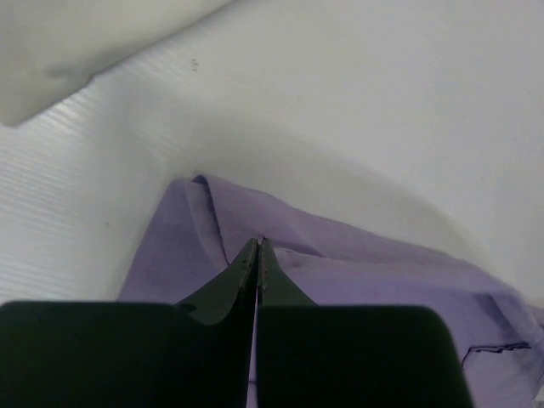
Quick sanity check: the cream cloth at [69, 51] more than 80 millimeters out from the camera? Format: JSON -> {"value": true}
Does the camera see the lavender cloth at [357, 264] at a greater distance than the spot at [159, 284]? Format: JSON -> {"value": true}
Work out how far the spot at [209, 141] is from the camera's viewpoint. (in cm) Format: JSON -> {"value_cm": 22.6}
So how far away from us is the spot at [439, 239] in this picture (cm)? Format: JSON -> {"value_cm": 34.6}
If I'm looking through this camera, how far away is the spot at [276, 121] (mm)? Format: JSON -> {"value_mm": 243}
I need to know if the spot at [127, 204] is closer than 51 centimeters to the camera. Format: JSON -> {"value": true}
